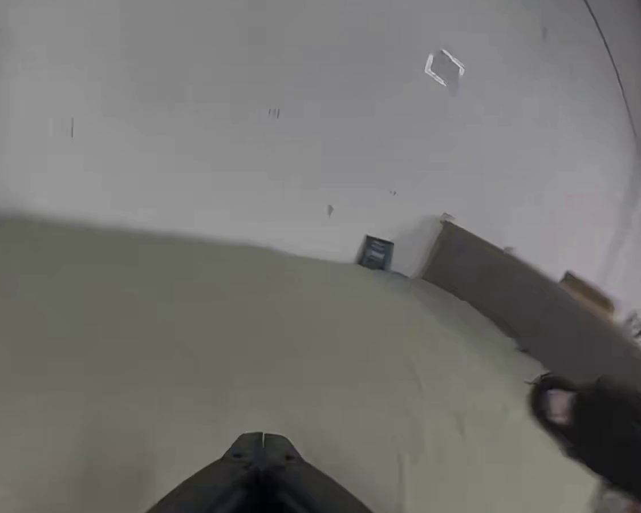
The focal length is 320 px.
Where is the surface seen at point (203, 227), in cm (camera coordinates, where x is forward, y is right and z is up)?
(105.4, -39.5, 10.6)

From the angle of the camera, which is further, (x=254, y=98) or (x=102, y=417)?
(x=254, y=98)

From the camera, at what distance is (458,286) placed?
1339 mm

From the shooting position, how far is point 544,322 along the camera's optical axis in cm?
97.2

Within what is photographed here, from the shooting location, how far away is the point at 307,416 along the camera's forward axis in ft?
1.459

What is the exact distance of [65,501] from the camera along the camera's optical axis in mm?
180

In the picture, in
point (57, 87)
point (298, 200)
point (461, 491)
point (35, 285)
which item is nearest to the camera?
point (461, 491)

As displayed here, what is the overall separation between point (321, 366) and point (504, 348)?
74.0cm

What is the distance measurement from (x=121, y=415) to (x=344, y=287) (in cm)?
82.0

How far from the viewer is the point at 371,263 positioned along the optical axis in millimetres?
1443

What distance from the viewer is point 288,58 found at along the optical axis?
97.6 cm

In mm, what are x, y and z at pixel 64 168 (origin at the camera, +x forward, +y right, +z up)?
(772, -772, 308)

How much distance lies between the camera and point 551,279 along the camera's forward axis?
3.255 feet

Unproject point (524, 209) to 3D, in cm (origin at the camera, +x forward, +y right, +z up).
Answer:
(183.7, 131.1, 33.7)

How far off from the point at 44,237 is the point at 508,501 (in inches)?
49.50

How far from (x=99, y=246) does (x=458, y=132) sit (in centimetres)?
152.5

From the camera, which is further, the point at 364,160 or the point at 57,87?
the point at 364,160

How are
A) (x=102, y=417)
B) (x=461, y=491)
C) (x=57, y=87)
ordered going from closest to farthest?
1. (x=102, y=417)
2. (x=461, y=491)
3. (x=57, y=87)

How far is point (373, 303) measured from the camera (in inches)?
39.30

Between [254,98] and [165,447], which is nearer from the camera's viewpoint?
[165,447]

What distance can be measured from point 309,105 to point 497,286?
3.175ft

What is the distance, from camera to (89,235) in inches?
32.37

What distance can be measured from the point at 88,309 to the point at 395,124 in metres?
1.231
